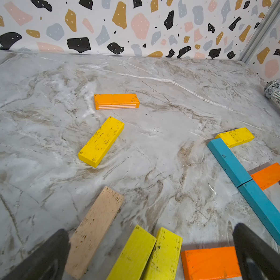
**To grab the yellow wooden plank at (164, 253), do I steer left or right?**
right

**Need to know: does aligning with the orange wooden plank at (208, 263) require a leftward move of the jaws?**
no

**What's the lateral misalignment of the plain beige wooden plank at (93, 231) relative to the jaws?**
left by 5.8 cm

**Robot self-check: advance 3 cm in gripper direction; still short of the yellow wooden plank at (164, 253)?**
yes

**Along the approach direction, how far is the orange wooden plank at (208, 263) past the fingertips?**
4.5 cm

